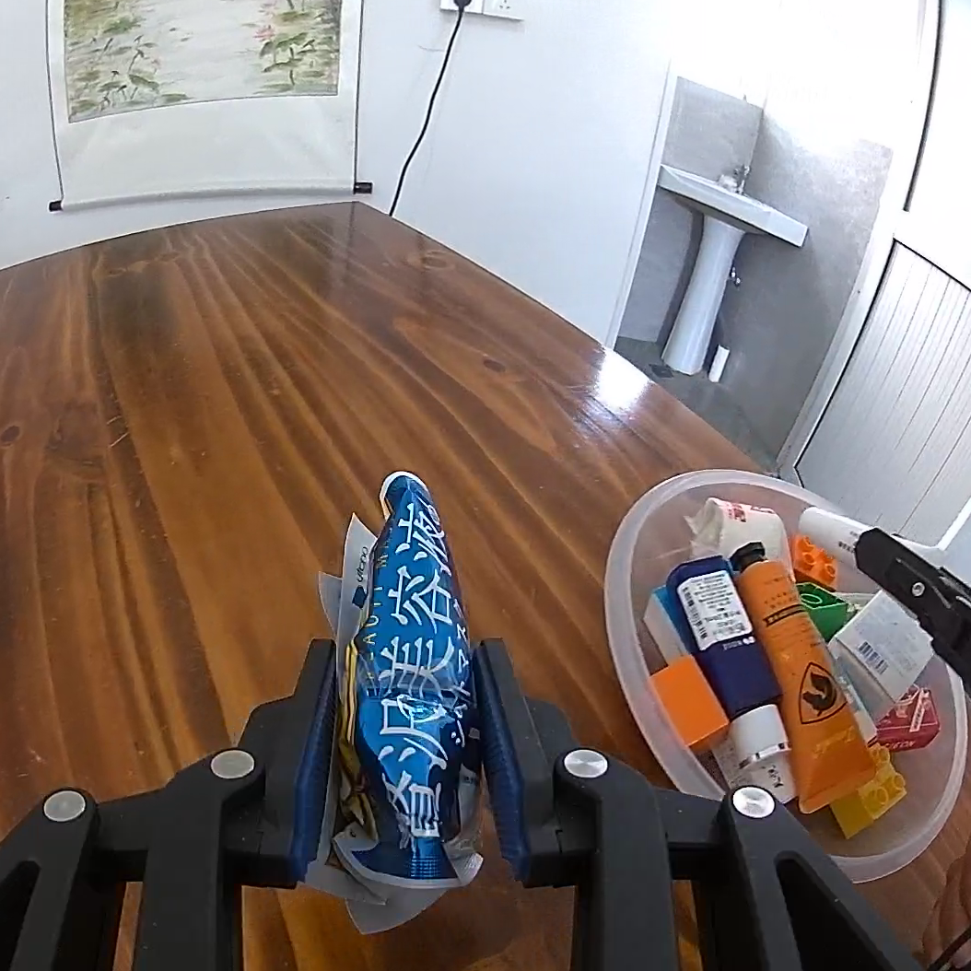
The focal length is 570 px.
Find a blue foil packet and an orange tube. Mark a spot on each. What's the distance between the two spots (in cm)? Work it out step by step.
Blue foil packet: at (408, 712), depth ≈ 9.2 cm
Orange tube: at (833, 763), depth ≈ 14.9 cm
Difference in the image plane ≈ 16.9 cm
Depth difference = 14.9 − 9.2 = 5.7 cm
Straight-line distance = √(difference in the image plane² + depth difference²) = √(16.9² + 5.7²) = 17.8 cm
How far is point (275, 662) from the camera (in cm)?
21.8
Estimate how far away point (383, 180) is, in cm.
107.7
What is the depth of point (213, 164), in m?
1.04
